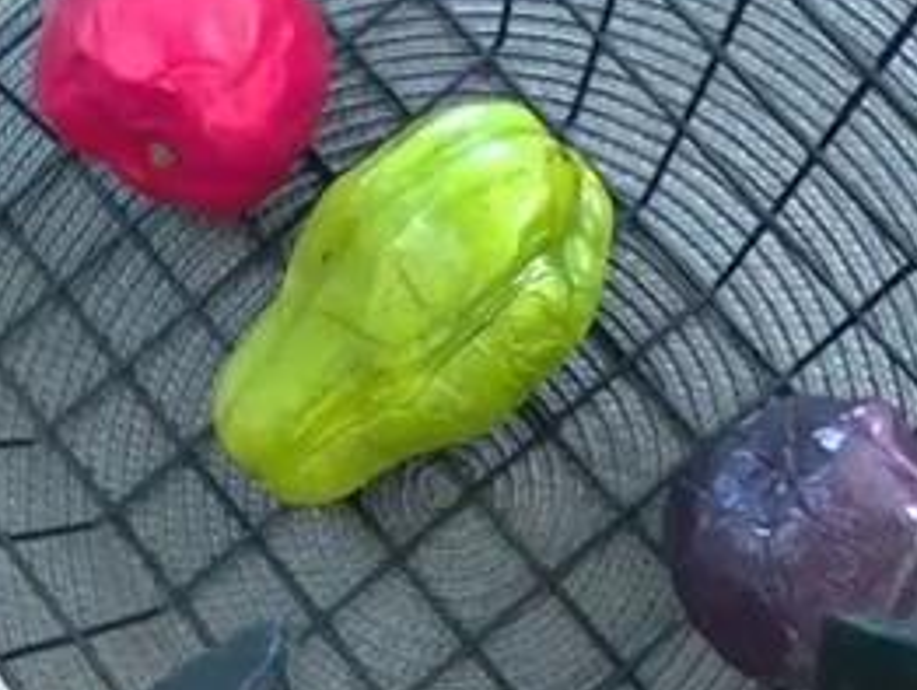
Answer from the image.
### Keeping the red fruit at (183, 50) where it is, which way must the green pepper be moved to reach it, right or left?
Left

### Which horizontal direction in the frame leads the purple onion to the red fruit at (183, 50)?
Left

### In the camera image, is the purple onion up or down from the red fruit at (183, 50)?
Down

